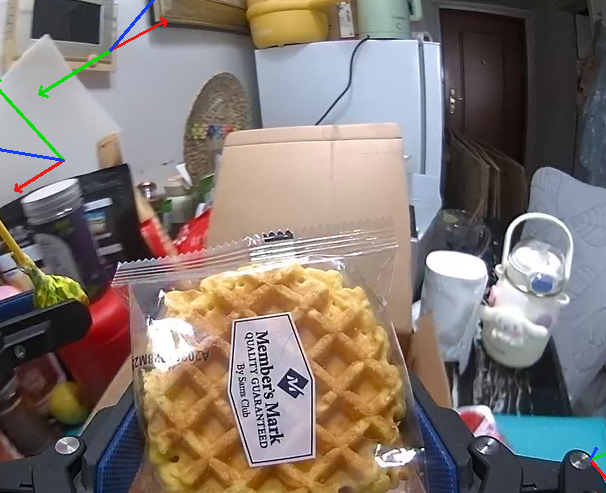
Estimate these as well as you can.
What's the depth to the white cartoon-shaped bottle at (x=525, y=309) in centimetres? 35.1 cm
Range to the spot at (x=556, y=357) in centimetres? 40.2 cm
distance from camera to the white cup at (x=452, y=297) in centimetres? 38.3 cm
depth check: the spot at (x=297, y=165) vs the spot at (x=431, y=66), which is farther the spot at (x=431, y=66)
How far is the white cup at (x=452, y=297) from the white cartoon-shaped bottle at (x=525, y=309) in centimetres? 9.2 cm
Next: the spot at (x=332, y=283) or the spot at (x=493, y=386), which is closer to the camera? the spot at (x=332, y=283)
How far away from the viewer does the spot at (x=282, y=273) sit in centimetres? 10.9 cm
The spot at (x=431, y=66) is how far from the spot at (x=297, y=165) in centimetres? 61.5 cm
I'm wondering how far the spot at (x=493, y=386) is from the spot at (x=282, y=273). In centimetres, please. 39.7 cm
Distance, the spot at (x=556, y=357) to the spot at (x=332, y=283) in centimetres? 48.7 cm
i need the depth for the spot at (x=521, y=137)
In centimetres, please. 308.7 cm
